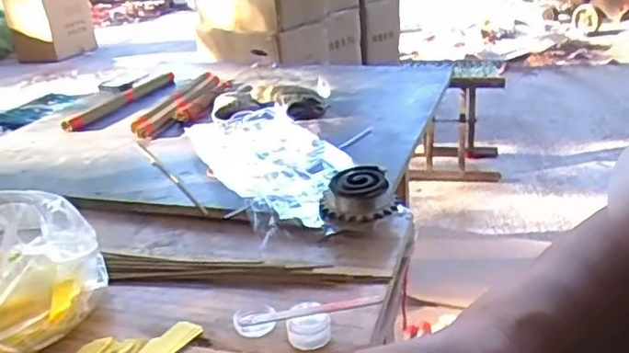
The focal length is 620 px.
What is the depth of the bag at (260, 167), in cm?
85.6
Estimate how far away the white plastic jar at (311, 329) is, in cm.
53.2
